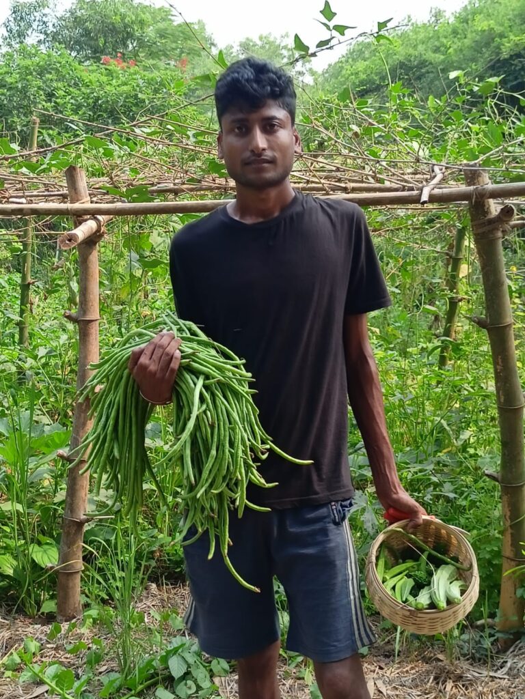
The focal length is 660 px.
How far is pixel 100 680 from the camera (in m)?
2.41

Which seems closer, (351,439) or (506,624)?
(506,624)

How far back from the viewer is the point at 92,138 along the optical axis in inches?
95.7

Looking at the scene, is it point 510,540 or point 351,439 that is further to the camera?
point 351,439

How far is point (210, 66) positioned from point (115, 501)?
57.1 ft

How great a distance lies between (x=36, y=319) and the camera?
187 inches

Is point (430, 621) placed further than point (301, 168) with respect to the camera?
No

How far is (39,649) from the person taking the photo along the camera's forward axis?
2.56m

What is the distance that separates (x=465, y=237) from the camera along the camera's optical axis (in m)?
3.79

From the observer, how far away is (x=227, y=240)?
64.6 inches

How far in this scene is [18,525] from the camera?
9.71 feet

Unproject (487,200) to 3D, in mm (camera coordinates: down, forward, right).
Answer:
(-498, 2197, 750)

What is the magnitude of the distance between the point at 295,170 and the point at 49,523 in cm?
190

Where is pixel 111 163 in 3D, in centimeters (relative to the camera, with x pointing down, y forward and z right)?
(-87, 310, -71)

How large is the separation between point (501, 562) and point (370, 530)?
553 mm

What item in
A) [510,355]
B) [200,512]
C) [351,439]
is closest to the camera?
[200,512]

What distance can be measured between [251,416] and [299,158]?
122 centimetres

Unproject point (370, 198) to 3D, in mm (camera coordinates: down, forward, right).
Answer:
(-505, 2211, 363)

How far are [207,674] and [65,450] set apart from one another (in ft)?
3.78

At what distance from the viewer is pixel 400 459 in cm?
294

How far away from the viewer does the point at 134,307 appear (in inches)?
160

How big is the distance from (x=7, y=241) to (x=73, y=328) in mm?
1113

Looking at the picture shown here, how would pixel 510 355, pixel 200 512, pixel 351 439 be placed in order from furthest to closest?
pixel 351 439 → pixel 510 355 → pixel 200 512
